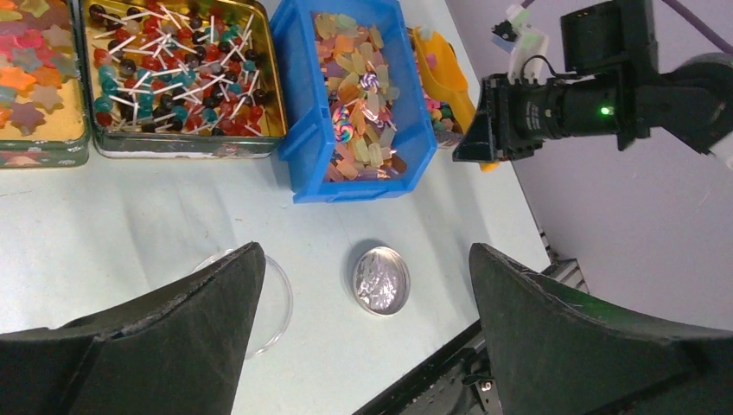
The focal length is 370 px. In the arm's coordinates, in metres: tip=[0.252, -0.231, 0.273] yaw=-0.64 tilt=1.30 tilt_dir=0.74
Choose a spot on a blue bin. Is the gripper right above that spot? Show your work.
Blue bin: pixel (306, 147)
Going straight down, the gripper lands at: (209, 307)
Error right in the image ≈ 0.060 m
Error up in the image ≈ 0.163 m
Image right, in the arm's axes = (cos(yaw), sin(yaw)) = (cos(-0.64), sin(-0.64)) = (0.802, -0.597)
Image up, in the arm's axes = (-sin(yaw), cos(yaw)) = (0.597, 0.802)
Move = error right · image right + error up · image up = 0.060 · (0.802, -0.597) + 0.163 · (0.597, 0.802) = (0.145, 0.095) m
Goal = tip + move = (0.252, -0.231) + (0.145, 0.095) = (0.397, -0.136) m
Distance to move = √(0.145² + 0.095²) = 0.173 m
Lined up (within 0.02 m)? 0.173 ≥ 0.02, so no
